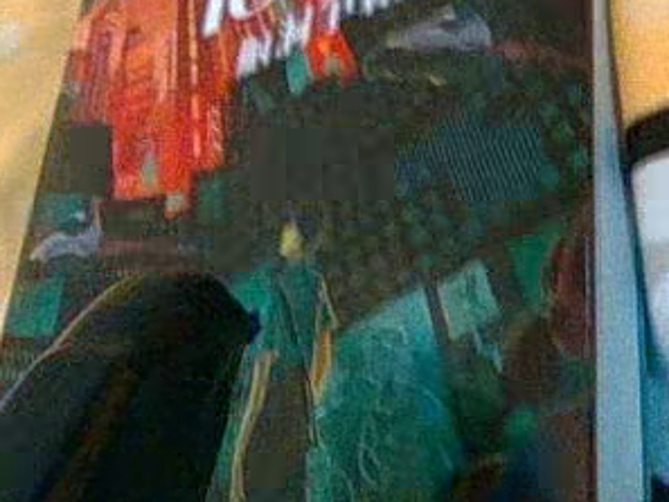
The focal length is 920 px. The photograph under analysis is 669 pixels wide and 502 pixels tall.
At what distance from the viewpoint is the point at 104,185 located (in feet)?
0.63

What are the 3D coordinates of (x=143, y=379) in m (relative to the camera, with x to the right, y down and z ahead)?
(-0.015, 0.011, 0.078)

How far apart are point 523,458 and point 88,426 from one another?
60 mm

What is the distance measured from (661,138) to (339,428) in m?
0.06

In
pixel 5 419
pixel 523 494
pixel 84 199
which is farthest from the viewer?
pixel 84 199

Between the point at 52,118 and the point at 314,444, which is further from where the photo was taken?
the point at 52,118

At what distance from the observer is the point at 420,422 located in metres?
0.12

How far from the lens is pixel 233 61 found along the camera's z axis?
176 millimetres

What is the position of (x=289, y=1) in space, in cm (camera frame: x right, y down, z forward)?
(-0.8, -4.6, 17.0)

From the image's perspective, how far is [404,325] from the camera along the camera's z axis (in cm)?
13.1

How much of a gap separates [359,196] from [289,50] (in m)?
0.04

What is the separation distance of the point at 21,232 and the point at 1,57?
5.3cm

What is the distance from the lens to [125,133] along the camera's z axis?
193mm

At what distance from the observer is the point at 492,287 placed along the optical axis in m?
0.12

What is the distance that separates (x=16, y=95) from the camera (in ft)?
0.76

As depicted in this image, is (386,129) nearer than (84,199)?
Yes

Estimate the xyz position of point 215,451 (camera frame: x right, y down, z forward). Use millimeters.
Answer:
(-13, 22, 102)

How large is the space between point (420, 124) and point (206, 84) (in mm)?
57

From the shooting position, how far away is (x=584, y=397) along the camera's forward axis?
0.11 meters

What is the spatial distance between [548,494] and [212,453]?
0.130 ft

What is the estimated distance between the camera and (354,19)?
0.511 feet

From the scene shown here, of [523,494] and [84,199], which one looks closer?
[523,494]

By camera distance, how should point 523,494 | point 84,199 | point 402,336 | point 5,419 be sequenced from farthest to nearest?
point 84,199, point 402,336, point 523,494, point 5,419
